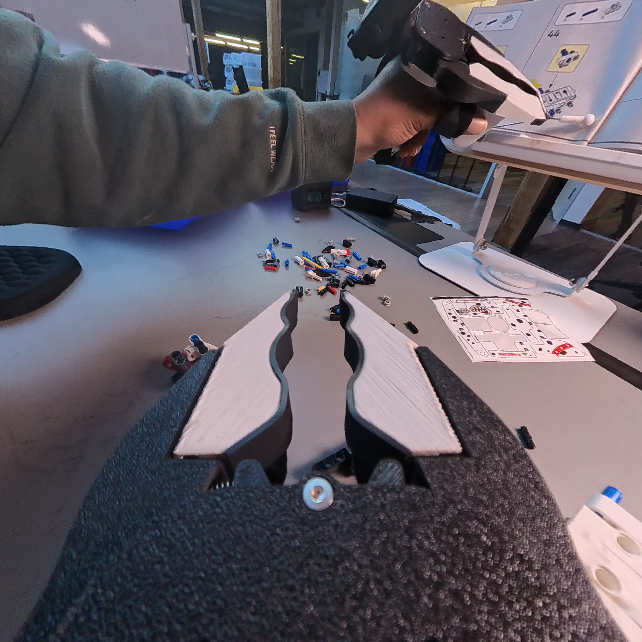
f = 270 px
Quick one: the white model at (611, 555) or the sticker sheet at (504, 330), which is farther out from the camera?
Answer: The sticker sheet.
Work out how much farther point (581, 87) lies from the camera than point (602, 495) does.
Answer: 15.9 cm.
the depth at point (45, 108)?
Answer: 19.2 cm.
What is the distance between point (496, 446) and the white model at (611, 555), measured point to point?
Answer: 6.7 cm.
How far does the camera sit from point (177, 329)?
Answer: 25.8 cm.
Give me the range from the camera to point (496, 446).
Answer: 6.4 cm.
Guess how far point (50, 518) is from the lens.
Answer: 14.2 cm.
